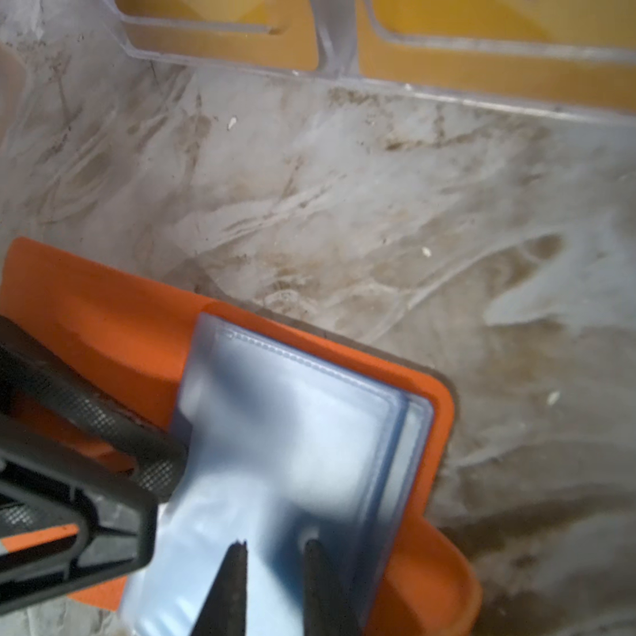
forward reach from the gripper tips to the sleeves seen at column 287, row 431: 2.0 centimeters
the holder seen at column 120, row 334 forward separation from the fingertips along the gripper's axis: 5.1 centimeters
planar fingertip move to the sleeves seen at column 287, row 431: right 0.4 centimeters / up 2.2 centimeters
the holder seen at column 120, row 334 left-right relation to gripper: left
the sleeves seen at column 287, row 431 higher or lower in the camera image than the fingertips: higher
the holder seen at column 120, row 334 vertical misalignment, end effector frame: up 3.4 centimeters
